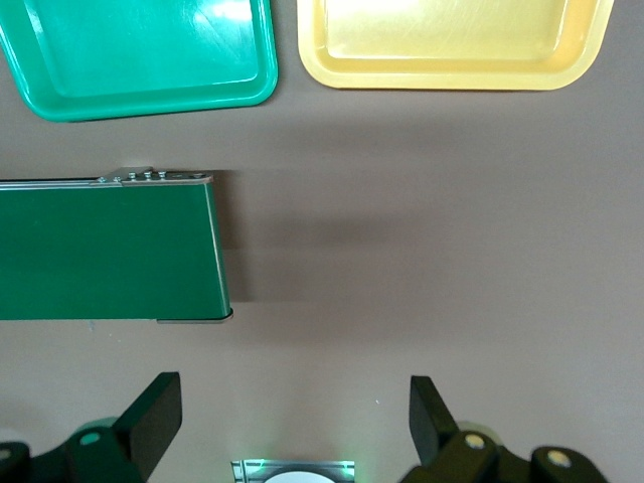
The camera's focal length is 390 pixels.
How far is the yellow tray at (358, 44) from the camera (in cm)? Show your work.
Real size ≈ 26.3 cm
Edge pixels: (299, 44), (600, 44)
Size in pixels = 600 - 299 = 301 px
Distance = focal length × real size / size in pixels = 390 × 26.3 / 301 = 34.1 cm
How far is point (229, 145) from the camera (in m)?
0.41
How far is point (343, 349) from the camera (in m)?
0.52
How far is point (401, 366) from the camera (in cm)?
52.8
